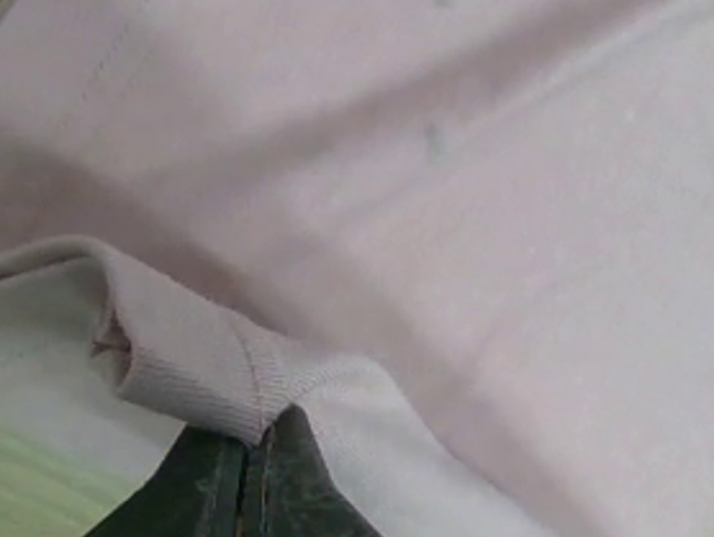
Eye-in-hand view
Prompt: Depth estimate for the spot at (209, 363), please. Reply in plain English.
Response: Looks like 13.7 centimeters.

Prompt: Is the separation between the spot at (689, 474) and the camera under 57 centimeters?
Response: yes

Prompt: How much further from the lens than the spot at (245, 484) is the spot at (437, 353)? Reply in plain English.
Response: It's 14.2 centimeters farther away.

